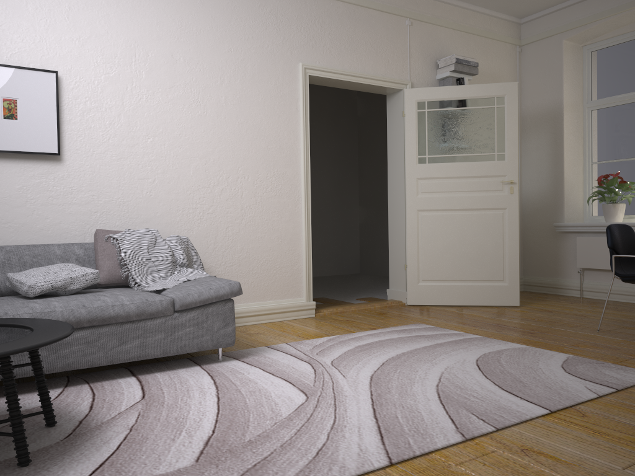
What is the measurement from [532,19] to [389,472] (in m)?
5.94

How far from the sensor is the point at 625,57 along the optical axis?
19.3ft

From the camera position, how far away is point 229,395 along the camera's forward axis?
8.81 feet

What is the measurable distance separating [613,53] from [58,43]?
5.45 meters

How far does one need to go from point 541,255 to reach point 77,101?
16.4ft

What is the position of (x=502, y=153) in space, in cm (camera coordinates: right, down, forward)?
(158, -82, 531)

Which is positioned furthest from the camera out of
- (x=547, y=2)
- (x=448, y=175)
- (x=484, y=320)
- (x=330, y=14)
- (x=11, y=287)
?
(x=547, y=2)

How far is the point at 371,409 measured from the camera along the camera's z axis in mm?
2445

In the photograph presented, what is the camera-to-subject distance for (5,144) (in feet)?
11.8

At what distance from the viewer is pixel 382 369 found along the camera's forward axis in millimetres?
3105

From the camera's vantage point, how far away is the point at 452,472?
1.84 metres

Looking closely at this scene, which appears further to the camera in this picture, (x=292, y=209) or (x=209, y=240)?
(x=292, y=209)

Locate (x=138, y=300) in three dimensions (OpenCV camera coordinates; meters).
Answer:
(-1.12, 0.35, 3.05)

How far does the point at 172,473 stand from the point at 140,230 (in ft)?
7.31

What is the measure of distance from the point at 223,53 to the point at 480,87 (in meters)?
2.46

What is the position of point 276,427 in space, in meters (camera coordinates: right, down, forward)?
(-0.26, 0.77, 2.24)

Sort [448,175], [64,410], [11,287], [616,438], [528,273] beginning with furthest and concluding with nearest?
[528,273]
[448,175]
[11,287]
[64,410]
[616,438]

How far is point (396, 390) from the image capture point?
8.89ft

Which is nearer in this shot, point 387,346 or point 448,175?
point 387,346

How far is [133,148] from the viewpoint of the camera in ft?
13.5

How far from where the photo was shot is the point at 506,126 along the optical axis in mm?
5293

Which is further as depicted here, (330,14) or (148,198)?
(330,14)

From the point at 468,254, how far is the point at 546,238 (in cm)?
144
